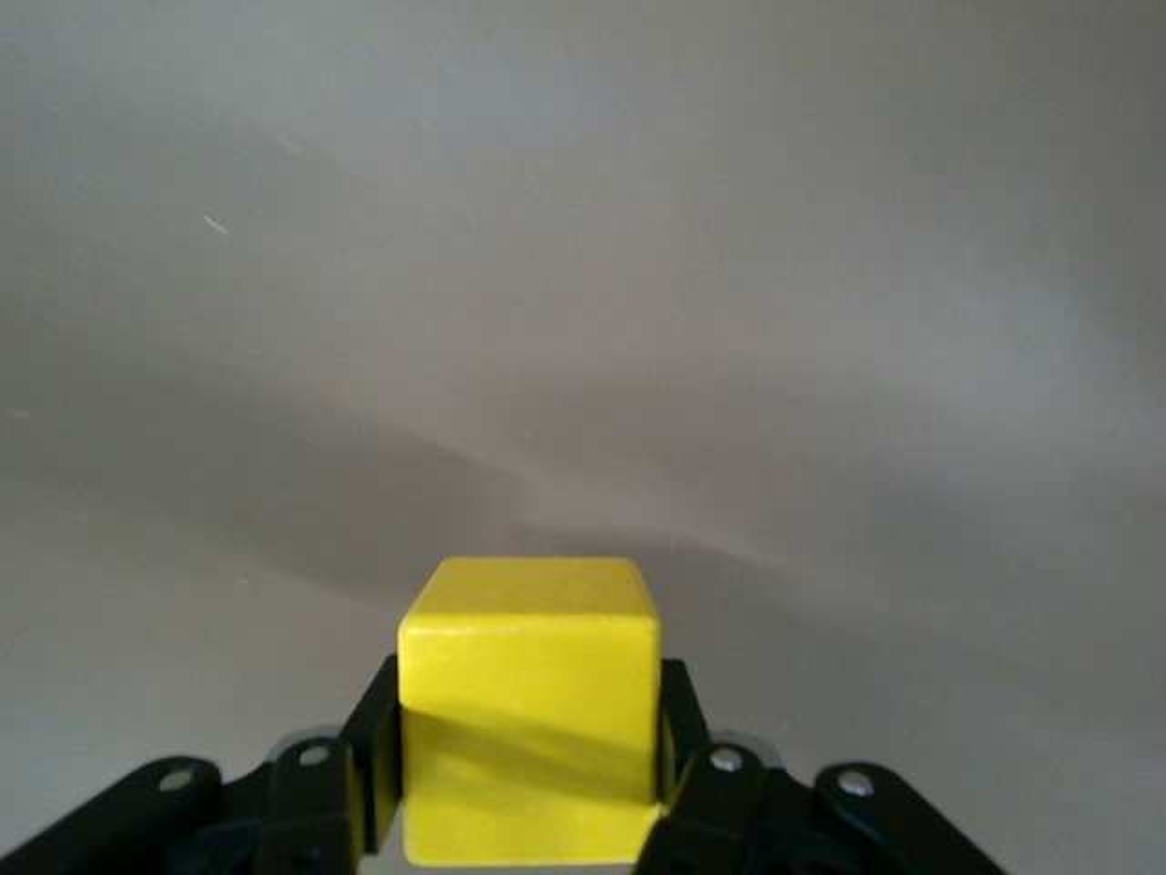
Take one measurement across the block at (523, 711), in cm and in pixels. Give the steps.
True span ≈ 4.9 cm
Edges: (403, 711), (656, 711)
Apparent span = 656 − 403 = 253 px
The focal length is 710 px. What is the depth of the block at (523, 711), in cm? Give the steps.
Distance = focal length × true span / apparent span = 710 × 4.9 / 253 = 13.8 cm
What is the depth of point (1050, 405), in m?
0.22
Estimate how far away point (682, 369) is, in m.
0.22
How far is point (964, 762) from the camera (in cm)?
26.0
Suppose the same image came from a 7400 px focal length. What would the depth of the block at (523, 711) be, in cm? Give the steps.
Distance = focal length × true span / apparent span = 7400 × 4.9 / 253 = 143.3 cm
